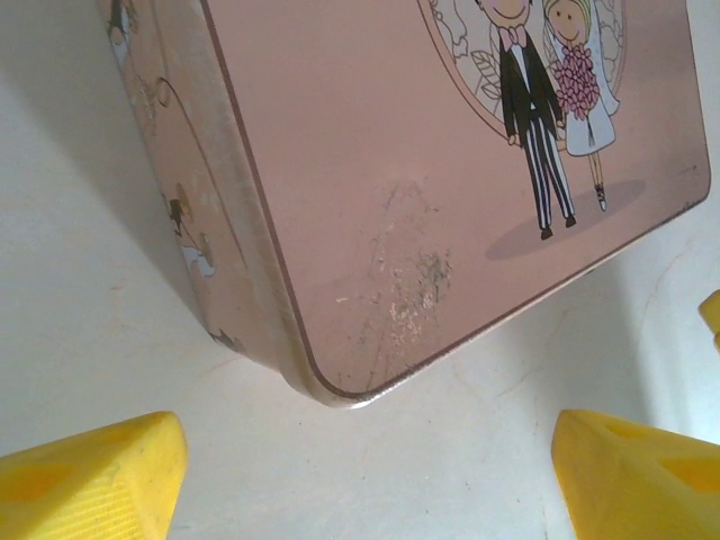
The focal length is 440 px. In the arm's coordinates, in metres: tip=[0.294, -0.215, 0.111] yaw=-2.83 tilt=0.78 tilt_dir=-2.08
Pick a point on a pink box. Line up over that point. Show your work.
Pink box: at (371, 135)
Where the gripper would land: (224, 372)
Offset right in the image ≈ 0.008 m
Offset up in the image ≈ 0.069 m
Image right, in the arm's axes = (cos(yaw), sin(yaw)) = (cos(-2.83), sin(-2.83)) = (-0.952, -0.307)
Image up, in the arm's axes = (-sin(yaw), cos(yaw)) = (0.307, -0.952)
Move = offset right × image right + offset up × image up = 0.008 × (-0.952, -0.307) + 0.069 × (0.307, -0.952) = (0.014, -0.068) m
New position = tip + move = (0.294, -0.215) + (0.014, -0.068) = (0.308, -0.283) m
Length of the move = √(0.014² + (-0.068)²) = 0.069 m
Lined up before the move (within 0.02 m)? 0.069 ≥ 0.02, so no
